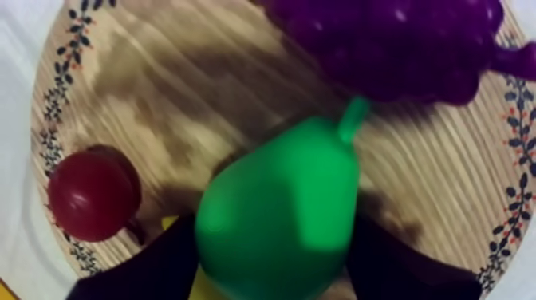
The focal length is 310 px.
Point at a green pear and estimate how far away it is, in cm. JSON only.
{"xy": [280, 212], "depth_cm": 10.8}
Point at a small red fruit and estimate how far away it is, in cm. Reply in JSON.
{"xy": [92, 195], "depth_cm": 13.3}
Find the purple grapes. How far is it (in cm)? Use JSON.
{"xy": [391, 45], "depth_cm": 9.8}
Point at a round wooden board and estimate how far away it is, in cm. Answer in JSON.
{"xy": [447, 183], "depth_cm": 14.8}
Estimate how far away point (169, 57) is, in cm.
15.4
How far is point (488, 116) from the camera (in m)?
0.134
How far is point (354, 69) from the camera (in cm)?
11.3
